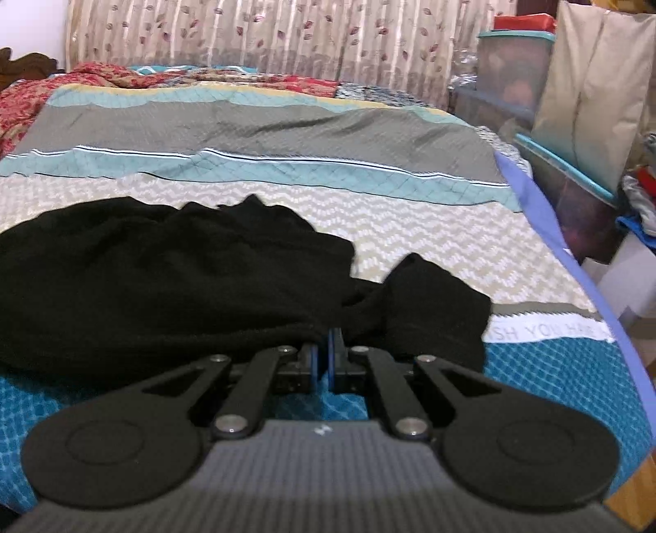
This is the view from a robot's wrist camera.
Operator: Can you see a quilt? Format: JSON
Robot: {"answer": true}
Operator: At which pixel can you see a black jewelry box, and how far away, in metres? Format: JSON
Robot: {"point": null, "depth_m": null}
